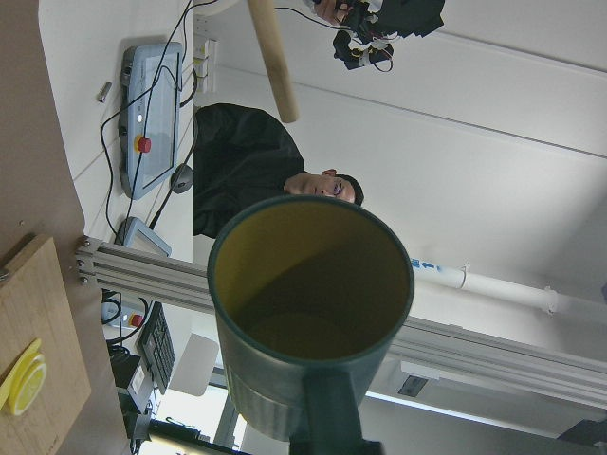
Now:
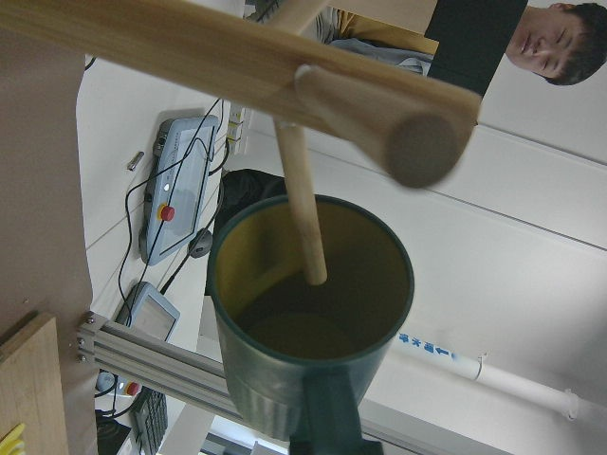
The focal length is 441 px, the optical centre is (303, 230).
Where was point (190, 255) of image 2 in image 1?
[172, 191]
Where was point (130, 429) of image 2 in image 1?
[140, 358]
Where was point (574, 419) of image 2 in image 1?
[553, 313]
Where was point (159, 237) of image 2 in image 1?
[140, 170]
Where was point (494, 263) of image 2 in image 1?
[472, 176]
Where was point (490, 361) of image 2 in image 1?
[474, 269]
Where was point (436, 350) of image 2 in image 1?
[422, 265]
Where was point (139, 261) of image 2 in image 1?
[124, 196]
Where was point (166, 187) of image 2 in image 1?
[139, 118]
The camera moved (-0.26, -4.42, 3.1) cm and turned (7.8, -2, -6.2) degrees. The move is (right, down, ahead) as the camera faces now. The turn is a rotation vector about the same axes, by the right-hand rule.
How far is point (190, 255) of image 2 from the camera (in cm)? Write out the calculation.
Same point in image 1: (172, 191)
Lens distortion: small
Corrected for the turn = (172, 191) rotated by (-7.8, 2, 6.2) degrees = (191, 238)
Shift in y = 238 − 255 = -17 px
Pixels from centre = 238 − 230 = 8 px
Depth = (focal length × move down − pixels from centre × move ahead) / shift = (441 × (-4.42) − 8 × 3.1) / (-17) = (-1949.22 − 24.8) / (-17) = -1974.02 / (-17) = 116.1 cm
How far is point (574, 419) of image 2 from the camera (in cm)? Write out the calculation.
Same point in image 1: (553, 313)
Lens distortion: small
Corrected for the turn = (553, 313) rotated by (-7.8, 2, 6.2) degrees = (570, 409)
Shift in y = 409 − 419 = -10 px
Pixels from centre = 409 − 230 = 179 px
Depth = (focal length × move down − pixels from centre × move ahead) / shift = (441 × (-4.42) − 179 × 3.1) / (-10) = (-1949.22 − 554.9) / (-10) = -2504.12 / (-10) = 250.4 cm
